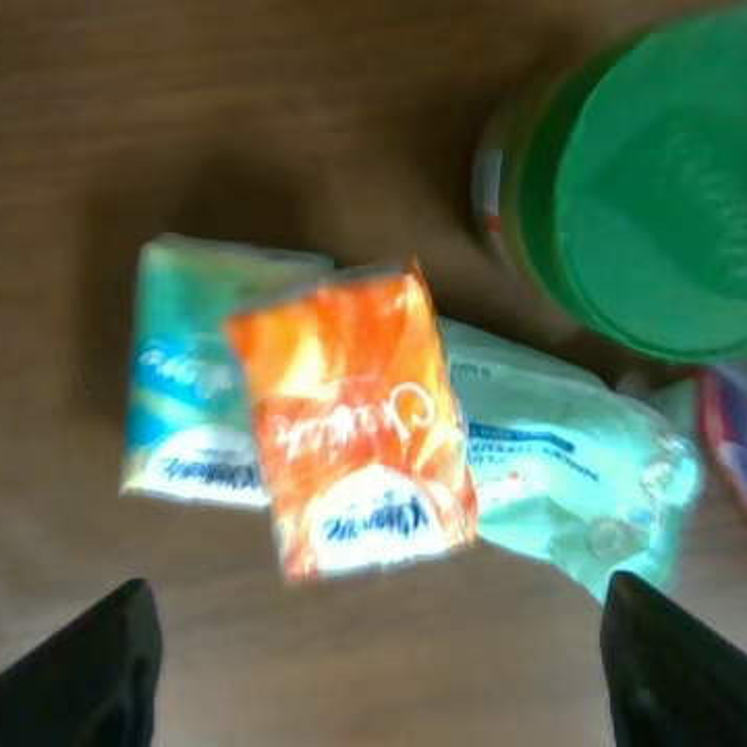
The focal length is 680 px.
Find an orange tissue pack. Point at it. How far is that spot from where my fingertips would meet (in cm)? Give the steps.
Where the fingertips would meet: pixel (379, 613), depth ≈ 9.5 cm
Orange tissue pack: pixel (339, 349), depth ≈ 16.8 cm
Ahead = object depth - fingertip depth = 16.8 - 9.5 = 7.3 cm
Right of the fingertips ≈ -1.1 cm
Down from the fingertips ≈ -4.0 cm
Total distance = √(ahead² + right² + down²) = √(7.3² + (-1.1)² + (-4.0)²) = 8.4 cm
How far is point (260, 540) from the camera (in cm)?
24.1
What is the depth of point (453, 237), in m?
0.215
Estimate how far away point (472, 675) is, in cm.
26.5
